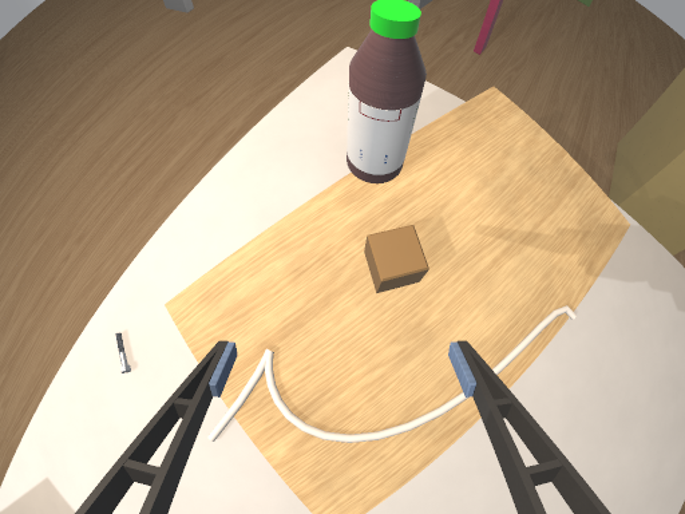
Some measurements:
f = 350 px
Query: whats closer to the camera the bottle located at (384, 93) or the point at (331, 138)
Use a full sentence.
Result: Of the point at (331, 138) and the bottle located at (384, 93), the one nearer the lens is the bottle located at (384, 93).
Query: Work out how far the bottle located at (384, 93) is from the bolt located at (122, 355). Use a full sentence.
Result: From the bottle located at (384, 93) to the bolt located at (122, 355) it is 29cm.
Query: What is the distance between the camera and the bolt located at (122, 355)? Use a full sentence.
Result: The distance between the lens and the bolt located at (122, 355) is 25cm.
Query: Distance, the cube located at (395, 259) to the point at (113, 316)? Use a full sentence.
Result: The Euclidean distance from the cube located at (395, 259) to the point at (113, 316) measures 25cm.
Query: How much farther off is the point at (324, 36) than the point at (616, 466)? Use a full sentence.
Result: In this image, the point at (324, 36) is behind the point at (616, 466) by roughly 115cm.
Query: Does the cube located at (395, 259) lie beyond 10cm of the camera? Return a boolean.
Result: True
